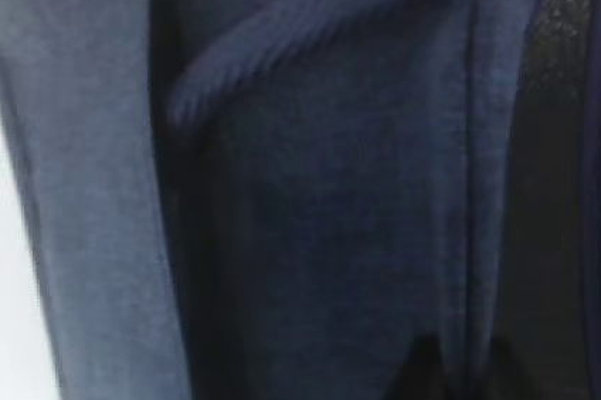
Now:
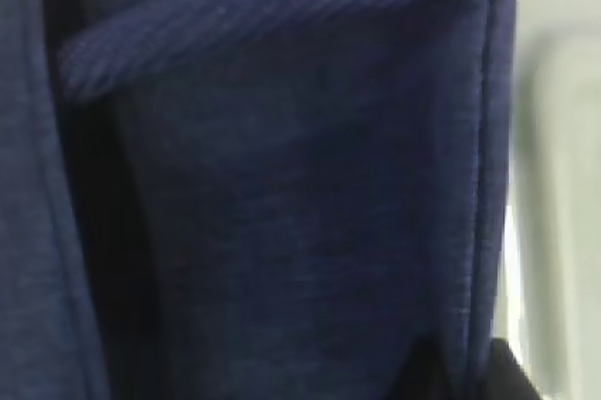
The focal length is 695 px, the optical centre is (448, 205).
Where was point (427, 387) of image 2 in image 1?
on the gripper
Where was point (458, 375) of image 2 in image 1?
on the gripper
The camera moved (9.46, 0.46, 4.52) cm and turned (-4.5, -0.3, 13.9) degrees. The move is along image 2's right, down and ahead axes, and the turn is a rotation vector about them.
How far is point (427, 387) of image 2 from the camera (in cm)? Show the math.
Match in image 1: it moves with the camera, so can't triangulate
Estimated depth ≈ 9.7 cm
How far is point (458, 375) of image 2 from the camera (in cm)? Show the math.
Match in image 1: it moves with the camera, so can't triangulate
Estimated depth ≈ 10.2 cm
